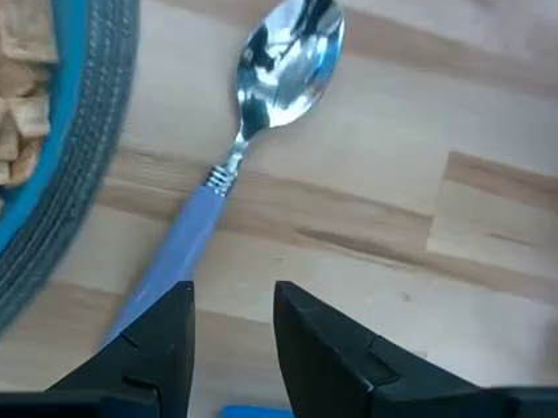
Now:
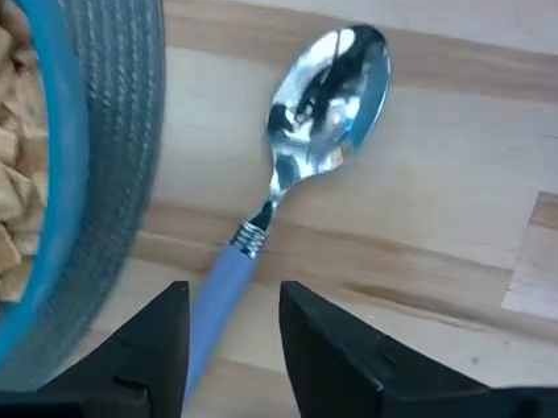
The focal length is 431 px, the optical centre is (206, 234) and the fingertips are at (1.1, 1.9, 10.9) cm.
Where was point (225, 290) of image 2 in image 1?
[192, 238]
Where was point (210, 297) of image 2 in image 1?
[176, 245]
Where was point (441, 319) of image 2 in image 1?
[380, 262]
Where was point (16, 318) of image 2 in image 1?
out of view
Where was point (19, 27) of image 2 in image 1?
out of view
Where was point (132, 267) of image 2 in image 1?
[96, 213]
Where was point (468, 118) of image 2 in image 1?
[397, 85]
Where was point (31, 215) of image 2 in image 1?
[0, 143]
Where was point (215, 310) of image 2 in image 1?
[182, 259]
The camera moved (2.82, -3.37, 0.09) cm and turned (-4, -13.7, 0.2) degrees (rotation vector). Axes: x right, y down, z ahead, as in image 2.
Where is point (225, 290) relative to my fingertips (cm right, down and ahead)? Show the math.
In image 1: (192, 238)
Lens distortion: small
Corrected for the turn = (192, 238) rotated by (4, 13.7, -0.2) degrees = (296, 207)
Shift in y = 207 - 290 = -83 px
Pixels from centre = 207 - 234 = -27 px
Depth = (focal length * move down - pixels from centre * move ahead) / shift = (431 * (-3.37) - (-27) * 0.09) / (-83) = (-1452.47 - (-2.43)) / (-83) = -1450.04 / (-83) = 17.5 cm
Right of the camera = (x - centre x) * depth / focal length = (225 - 206) * 17.5 / 431 = 0.8 cm
Down from the camera = (y - centre y) * depth / focal length = (290 - 234) * 17.5 / 431 = 2.3 cm
From the fingertips = (right, down, depth) - fingertips = (0.8, 2.3, 17.5) - (1.1, 1.9, 10.9) = (-0.3, 0.4, 6.6) cm
Would closing now pinch that exact spot? no
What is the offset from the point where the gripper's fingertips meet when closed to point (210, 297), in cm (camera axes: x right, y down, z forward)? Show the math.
In image 1: (176, 245)
Lens distortion: small
Corrected for the turn = (176, 245) rotated by (4, 13.7, -0.2) degrees = (280, 215)
Shift in y = 215 - 297 = -82 px
Pixels from centre = 215 - 234 = -19 px
Depth = (focal length * move down - pixels from centre * move ahead) / shift = (431 * (-3.37) - (-19) * 0.09) / (-82) = (-1452.47 - (-1.71)) / (-82) = -1450.76 / (-82) = 17.7 cm
Right of the camera = (x - centre x) * depth / focal length = (210 - 206) * 17.7 / 431 = 0.2 cm
Down from the camera = (y - centre y) * depth / focal length = (297 - 234) * 17.7 / 431 = 2.6 cm
From the fingertips = (right, down, depth) - fingertips = (0.2, 2.6, 17.7) - (1.1, 1.9, 10.9) = (-0.9, 0.7, 6.8) cm
Would closing now pinch that exact spot? no
